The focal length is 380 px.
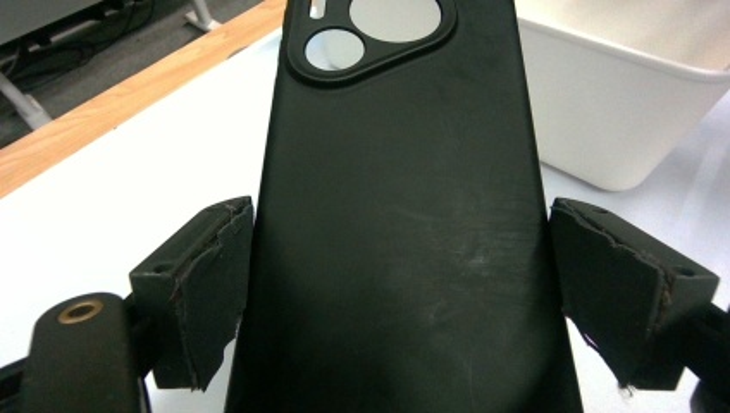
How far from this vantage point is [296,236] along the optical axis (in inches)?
3.34

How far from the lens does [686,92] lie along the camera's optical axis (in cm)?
17.0

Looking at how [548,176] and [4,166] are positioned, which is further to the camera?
[4,166]

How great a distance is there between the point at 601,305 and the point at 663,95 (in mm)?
158

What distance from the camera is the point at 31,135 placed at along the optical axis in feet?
1.132

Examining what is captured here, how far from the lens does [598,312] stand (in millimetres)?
74

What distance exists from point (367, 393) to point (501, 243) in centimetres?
4.4

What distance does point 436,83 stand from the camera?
0.100 m

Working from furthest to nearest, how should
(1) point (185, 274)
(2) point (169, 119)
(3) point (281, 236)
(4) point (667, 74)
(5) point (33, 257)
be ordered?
(2) point (169, 119)
(5) point (33, 257)
(4) point (667, 74)
(3) point (281, 236)
(1) point (185, 274)

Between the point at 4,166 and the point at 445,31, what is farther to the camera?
the point at 4,166

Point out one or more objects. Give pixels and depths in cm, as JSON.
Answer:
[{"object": "matte black phone case", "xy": [400, 214], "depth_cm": 8.7}]

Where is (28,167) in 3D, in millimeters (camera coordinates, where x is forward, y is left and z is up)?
(320, 290, 34)

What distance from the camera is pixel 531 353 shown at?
0.078 meters

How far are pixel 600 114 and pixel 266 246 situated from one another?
200mm

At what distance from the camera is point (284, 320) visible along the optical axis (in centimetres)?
7.9

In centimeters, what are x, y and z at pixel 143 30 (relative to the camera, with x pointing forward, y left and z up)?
(168.9, 100.8, 80.7)

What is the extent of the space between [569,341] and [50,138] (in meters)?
0.432

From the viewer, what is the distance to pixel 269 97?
324 mm
